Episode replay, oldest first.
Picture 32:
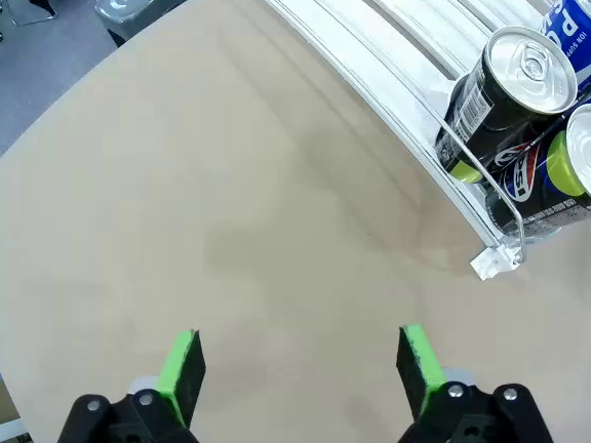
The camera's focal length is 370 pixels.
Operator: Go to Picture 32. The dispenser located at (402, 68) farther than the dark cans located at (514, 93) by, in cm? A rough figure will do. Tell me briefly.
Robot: 13 cm behind.
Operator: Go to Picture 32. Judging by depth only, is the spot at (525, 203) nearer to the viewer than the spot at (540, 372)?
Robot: Yes
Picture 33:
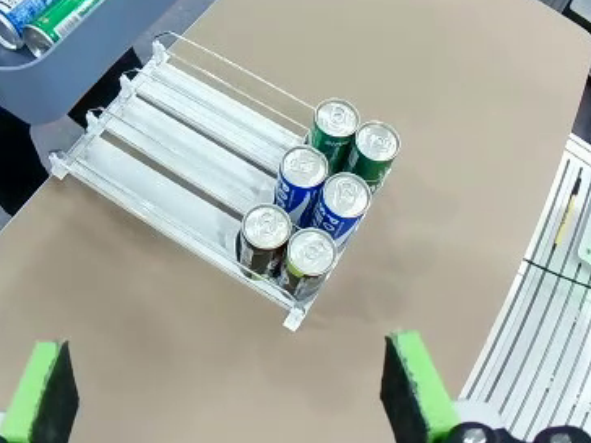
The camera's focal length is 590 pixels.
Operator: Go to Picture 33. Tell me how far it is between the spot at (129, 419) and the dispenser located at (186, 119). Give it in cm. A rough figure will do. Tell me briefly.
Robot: Just about 40 cm.
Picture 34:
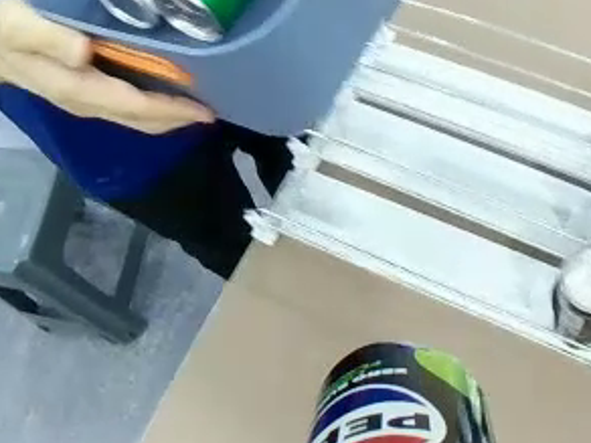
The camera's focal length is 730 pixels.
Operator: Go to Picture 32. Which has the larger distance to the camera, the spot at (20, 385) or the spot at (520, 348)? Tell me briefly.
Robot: It would be the spot at (20, 385).
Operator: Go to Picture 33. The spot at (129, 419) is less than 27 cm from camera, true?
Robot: No
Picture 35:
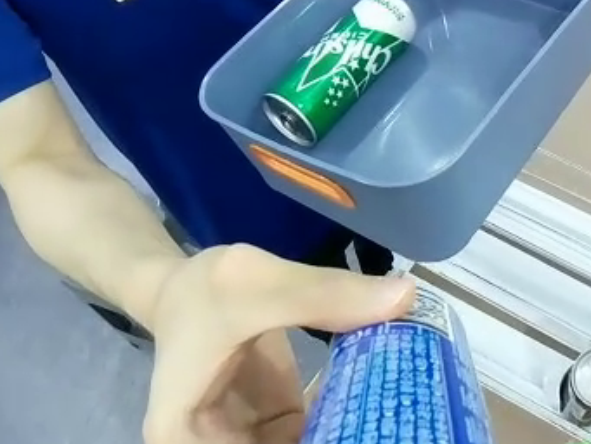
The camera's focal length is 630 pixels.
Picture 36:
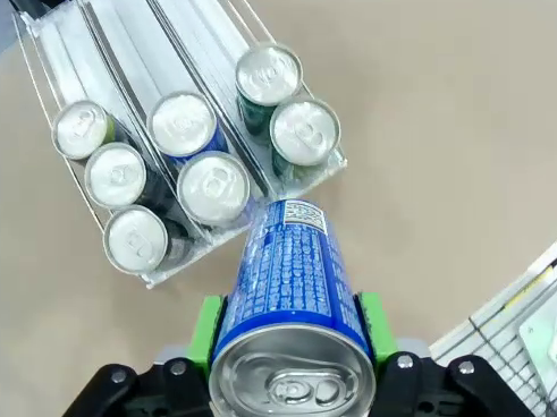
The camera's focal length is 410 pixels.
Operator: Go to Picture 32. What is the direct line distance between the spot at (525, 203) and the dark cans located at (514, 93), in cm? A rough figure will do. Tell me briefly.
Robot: Best guess: 7 cm.
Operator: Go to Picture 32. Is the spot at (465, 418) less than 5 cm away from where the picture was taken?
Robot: No
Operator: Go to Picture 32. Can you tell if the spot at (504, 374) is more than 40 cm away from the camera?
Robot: No
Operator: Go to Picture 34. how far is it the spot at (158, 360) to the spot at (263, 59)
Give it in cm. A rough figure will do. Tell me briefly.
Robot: It's about 137 cm.
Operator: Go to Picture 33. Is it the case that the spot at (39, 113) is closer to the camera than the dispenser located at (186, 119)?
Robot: Yes
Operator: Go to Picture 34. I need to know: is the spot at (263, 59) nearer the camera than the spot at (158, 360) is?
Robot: Yes
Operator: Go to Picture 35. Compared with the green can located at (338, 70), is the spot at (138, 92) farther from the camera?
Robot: Yes
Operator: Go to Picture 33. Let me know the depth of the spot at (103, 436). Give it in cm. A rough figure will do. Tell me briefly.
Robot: It's roughly 62 cm from the lens.
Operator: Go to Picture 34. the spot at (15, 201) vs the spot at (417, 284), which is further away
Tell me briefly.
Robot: Farther: the spot at (15, 201)
